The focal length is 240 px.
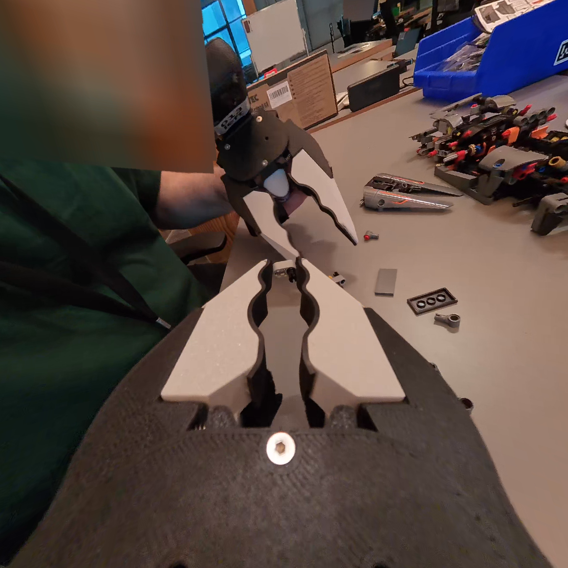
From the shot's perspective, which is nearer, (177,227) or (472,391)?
(472,391)

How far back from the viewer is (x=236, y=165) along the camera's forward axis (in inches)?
9.23

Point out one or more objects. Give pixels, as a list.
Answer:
- black pin (293, 276)

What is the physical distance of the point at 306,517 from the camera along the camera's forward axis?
41 mm

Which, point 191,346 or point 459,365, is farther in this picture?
point 459,365

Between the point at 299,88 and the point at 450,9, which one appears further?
the point at 450,9

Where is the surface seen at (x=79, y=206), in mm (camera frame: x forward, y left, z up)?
(218, 187, 70)

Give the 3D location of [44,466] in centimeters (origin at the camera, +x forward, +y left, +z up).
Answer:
(15.8, 15.9, -12.2)

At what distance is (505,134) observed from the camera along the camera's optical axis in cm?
24.4

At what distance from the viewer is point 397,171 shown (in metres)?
0.364

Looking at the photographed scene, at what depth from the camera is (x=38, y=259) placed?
181 mm

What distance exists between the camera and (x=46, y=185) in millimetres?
199

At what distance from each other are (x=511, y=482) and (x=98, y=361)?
270mm

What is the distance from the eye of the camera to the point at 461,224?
9.66 inches

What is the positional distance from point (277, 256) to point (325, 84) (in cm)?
60.3

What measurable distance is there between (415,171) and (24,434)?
0.483 m

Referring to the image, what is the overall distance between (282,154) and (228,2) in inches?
262.98

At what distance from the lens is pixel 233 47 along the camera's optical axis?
4.682m
